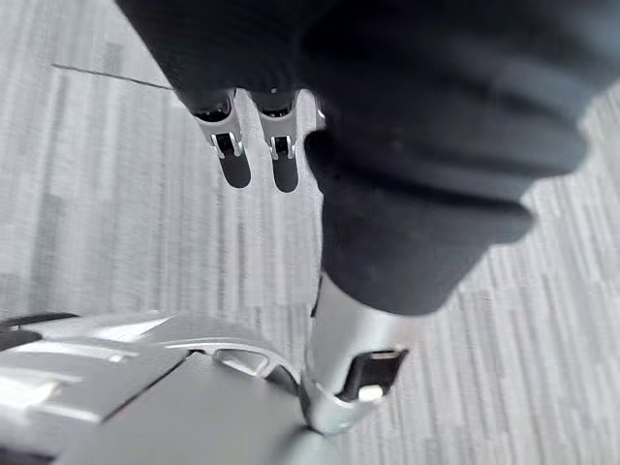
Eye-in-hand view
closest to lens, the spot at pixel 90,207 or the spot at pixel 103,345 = the spot at pixel 103,345
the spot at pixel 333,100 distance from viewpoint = 1.9 in
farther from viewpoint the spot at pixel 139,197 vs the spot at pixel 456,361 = the spot at pixel 456,361
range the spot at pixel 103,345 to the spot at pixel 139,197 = 17.8 in
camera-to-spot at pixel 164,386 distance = 4.6 in
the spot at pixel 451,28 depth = 1.4 in
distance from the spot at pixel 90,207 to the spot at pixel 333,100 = 23.2 in
